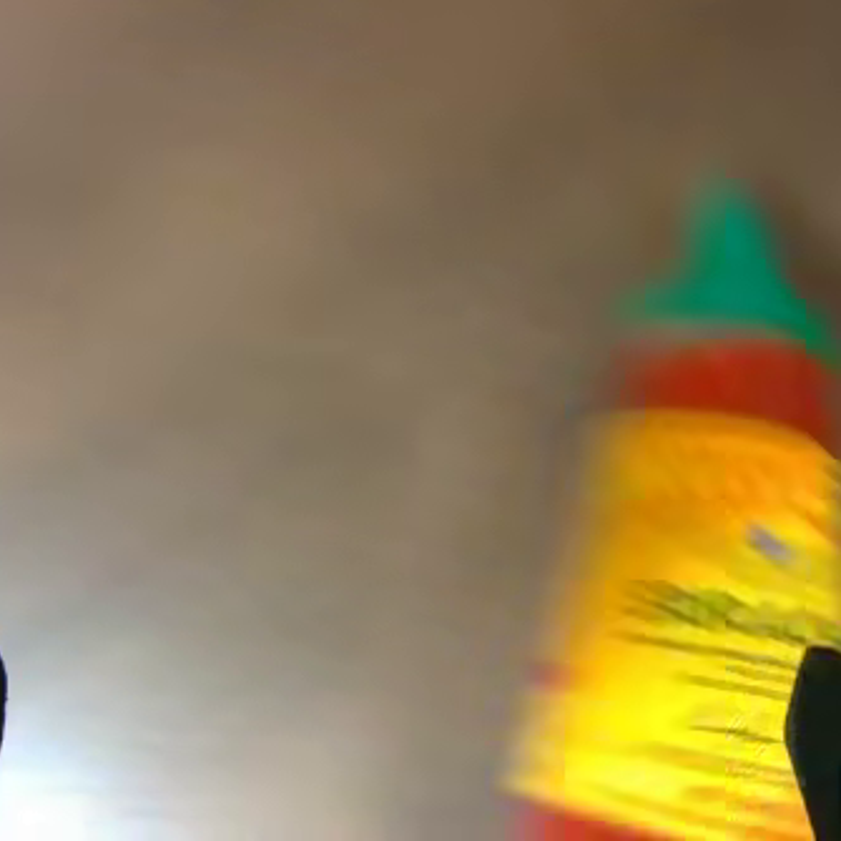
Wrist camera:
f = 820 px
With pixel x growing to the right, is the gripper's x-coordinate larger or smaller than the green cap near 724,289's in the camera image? smaller
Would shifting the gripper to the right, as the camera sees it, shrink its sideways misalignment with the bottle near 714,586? yes
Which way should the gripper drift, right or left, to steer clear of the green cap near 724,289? left
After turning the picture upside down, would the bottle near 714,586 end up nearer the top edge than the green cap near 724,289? yes
